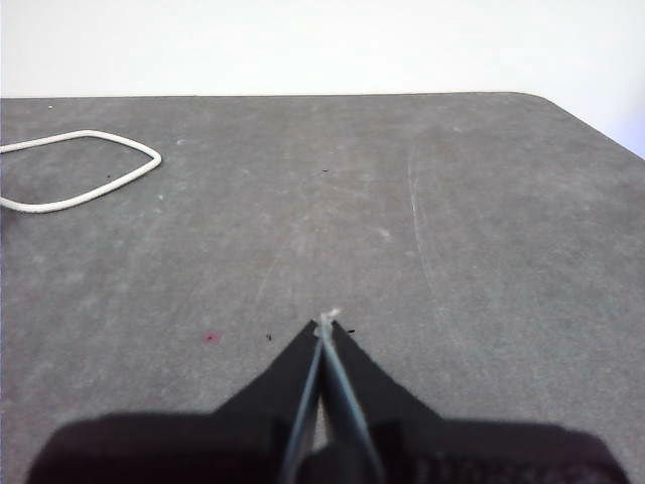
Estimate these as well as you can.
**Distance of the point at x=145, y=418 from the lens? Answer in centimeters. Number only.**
5.7

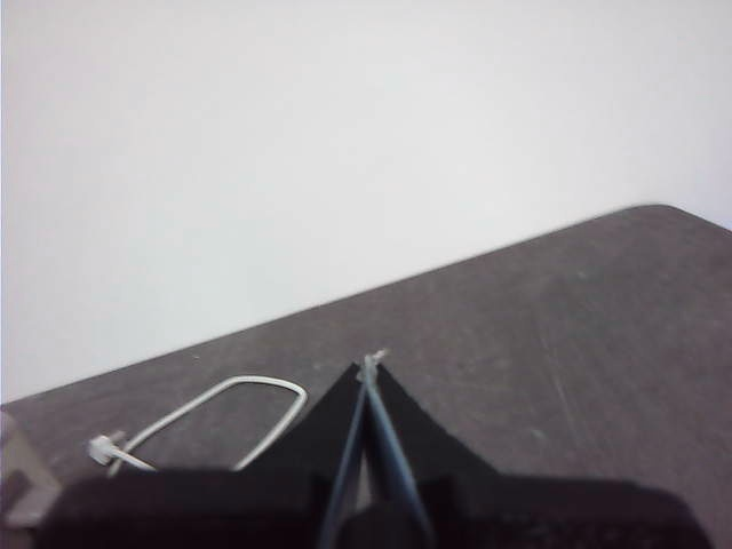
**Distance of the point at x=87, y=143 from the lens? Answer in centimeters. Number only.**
71.6

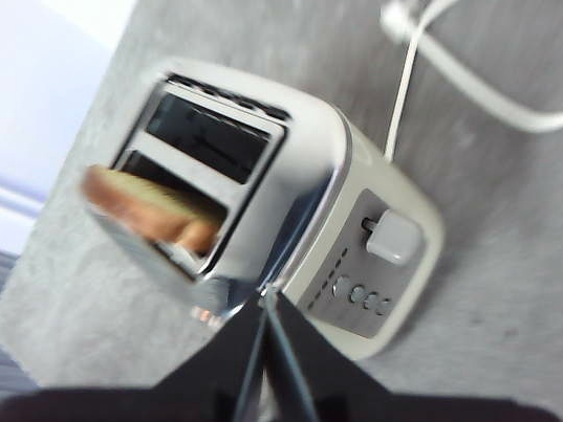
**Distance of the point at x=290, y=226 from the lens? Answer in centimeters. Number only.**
26.2

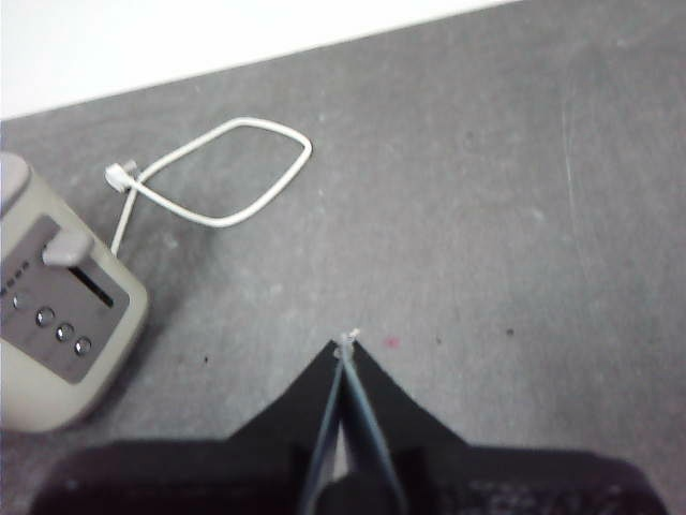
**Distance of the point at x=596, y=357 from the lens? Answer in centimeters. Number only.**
33.4

